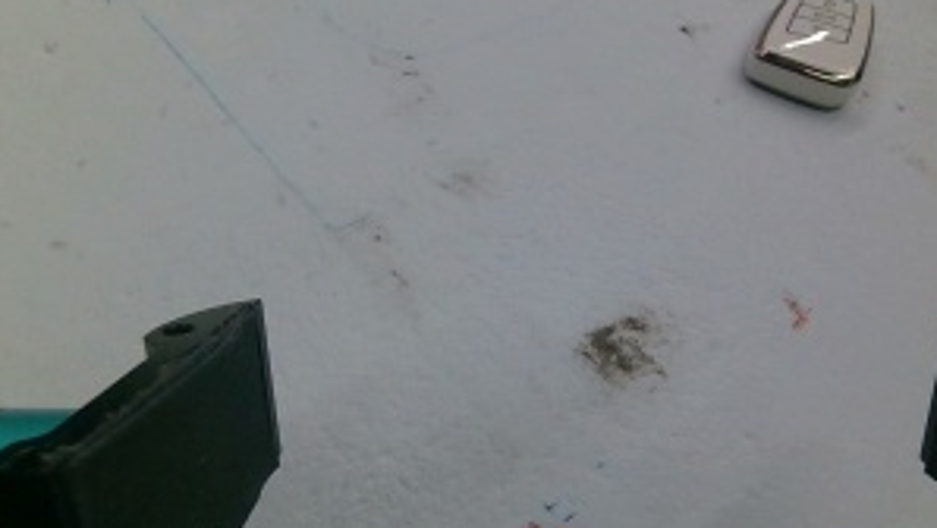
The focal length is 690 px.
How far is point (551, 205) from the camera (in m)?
0.21
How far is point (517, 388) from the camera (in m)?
0.17
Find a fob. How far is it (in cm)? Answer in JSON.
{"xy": [806, 58], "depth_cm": 25.1}
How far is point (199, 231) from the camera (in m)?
0.19
